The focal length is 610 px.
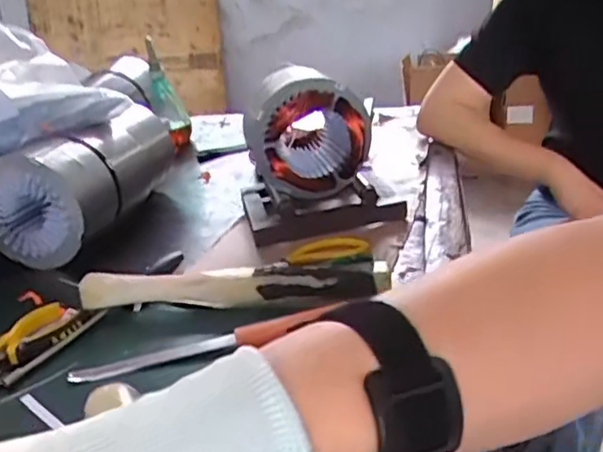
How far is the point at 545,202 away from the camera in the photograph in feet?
4.075

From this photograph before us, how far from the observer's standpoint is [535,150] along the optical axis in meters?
1.061

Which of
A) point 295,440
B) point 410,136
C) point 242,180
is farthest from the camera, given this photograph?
point 410,136

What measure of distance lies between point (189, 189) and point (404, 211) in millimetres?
443

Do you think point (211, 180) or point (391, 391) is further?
point (211, 180)

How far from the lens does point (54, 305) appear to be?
657 mm

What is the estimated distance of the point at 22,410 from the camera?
0.518 meters

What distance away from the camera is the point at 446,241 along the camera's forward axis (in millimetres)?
767

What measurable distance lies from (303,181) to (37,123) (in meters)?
0.366

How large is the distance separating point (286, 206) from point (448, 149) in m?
0.475

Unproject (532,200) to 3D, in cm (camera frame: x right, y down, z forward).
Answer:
(47.0, -5.2, 123.7)

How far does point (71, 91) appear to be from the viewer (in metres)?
0.887

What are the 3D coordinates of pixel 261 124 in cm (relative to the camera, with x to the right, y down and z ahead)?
(-5.3, -13.4, 80.4)

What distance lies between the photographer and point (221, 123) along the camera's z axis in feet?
4.767

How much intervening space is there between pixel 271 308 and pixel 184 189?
519mm

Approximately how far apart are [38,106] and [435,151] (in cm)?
69.4

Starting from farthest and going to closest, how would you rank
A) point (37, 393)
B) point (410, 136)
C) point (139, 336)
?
point (410, 136), point (139, 336), point (37, 393)

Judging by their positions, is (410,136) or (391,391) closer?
(391,391)

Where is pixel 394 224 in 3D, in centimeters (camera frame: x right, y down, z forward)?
(12.4, -0.2, 81.4)

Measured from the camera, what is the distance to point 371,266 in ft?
2.126

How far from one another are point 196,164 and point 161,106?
0.589 ft

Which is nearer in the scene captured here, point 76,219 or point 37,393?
point 37,393

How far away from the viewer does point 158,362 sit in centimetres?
56.9
